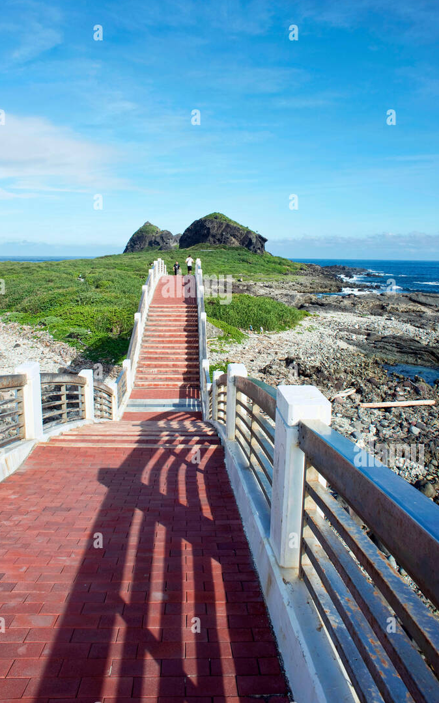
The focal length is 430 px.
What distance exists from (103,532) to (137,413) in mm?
8872

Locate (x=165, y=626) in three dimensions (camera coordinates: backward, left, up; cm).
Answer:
(-307, 38, -186)

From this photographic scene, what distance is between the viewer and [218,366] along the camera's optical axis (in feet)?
65.3

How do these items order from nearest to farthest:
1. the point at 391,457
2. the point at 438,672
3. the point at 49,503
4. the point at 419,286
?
the point at 438,672
the point at 49,503
the point at 391,457
the point at 419,286

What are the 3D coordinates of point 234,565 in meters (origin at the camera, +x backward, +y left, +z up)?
(-3.84, -0.12, -1.81)

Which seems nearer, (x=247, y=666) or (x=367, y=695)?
(x=367, y=695)

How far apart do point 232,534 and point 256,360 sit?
710 inches

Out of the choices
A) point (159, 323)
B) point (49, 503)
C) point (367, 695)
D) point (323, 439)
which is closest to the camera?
point (367, 695)

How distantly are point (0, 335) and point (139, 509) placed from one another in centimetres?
2161

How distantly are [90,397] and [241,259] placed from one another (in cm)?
6359

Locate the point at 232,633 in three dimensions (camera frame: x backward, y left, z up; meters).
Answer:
(-3.06, -0.08, -1.88)

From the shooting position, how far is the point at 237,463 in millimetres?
5358

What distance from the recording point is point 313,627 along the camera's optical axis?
103 inches

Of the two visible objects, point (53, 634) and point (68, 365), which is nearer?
point (53, 634)

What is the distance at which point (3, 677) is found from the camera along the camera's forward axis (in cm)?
258

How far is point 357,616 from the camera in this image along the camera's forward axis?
2.13 m

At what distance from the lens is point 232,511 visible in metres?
4.88

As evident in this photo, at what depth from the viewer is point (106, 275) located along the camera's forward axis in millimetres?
41088

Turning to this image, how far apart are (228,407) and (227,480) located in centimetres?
111

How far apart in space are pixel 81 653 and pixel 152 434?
5.61 meters

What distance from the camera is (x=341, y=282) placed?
6974 centimetres

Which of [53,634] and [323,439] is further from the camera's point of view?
[53,634]

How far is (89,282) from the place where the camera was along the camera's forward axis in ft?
125
